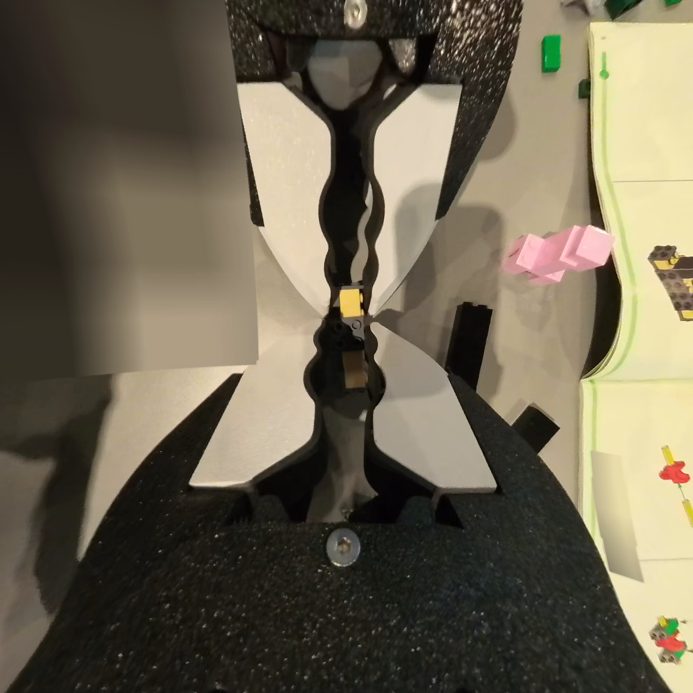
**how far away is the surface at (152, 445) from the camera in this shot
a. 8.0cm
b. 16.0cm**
b. 16.0cm

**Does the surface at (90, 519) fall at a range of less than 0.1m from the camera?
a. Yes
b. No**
b. No

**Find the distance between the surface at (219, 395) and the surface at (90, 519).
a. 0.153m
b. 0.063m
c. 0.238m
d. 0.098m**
a. 0.153m

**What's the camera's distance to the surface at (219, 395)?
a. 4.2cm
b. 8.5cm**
b. 8.5cm

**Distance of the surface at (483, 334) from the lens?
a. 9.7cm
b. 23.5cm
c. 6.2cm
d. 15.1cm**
d. 15.1cm

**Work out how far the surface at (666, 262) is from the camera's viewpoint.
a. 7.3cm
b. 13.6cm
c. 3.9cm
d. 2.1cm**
b. 13.6cm

